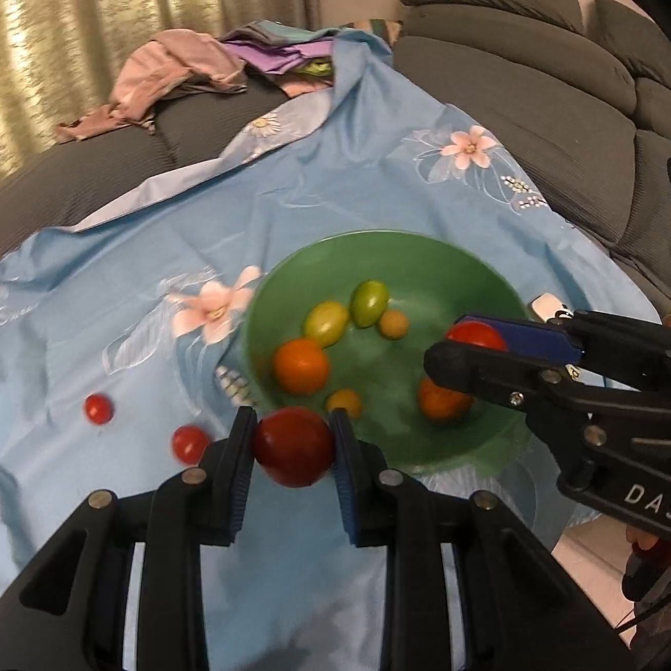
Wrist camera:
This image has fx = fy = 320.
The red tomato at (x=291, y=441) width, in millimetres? approx. 26 millimetres
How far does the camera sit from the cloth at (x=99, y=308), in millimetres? approx. 346 millimetres
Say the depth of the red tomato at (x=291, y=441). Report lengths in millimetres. approx. 99 millimetres
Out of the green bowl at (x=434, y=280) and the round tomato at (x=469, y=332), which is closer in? the round tomato
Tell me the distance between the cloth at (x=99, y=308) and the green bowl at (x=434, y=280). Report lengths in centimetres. approx. 38.5 centimetres
